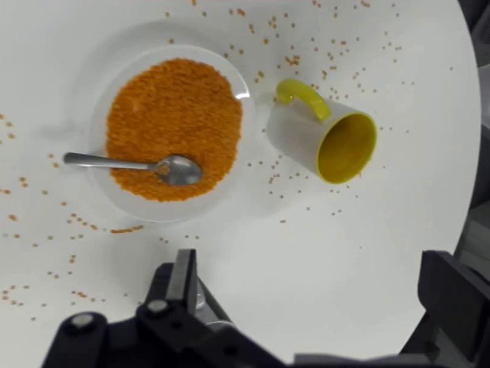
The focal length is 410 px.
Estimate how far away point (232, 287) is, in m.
0.590
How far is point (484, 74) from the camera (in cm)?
146.0
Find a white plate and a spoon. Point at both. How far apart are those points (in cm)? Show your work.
White plate: pixel (152, 211), depth ~ 45.3 cm
Spoon: pixel (176, 169), depth ~ 44.2 cm
Offset across the image ~ 5.3 cm
Depth offset = 45.3 - 44.2 = 1.1 cm
Straight-line distance = sqrt(offset across the image**2 + depth offset**2) = sqrt(5.3**2 + 1.1**2) = 5.4 cm
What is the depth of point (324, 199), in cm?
59.8
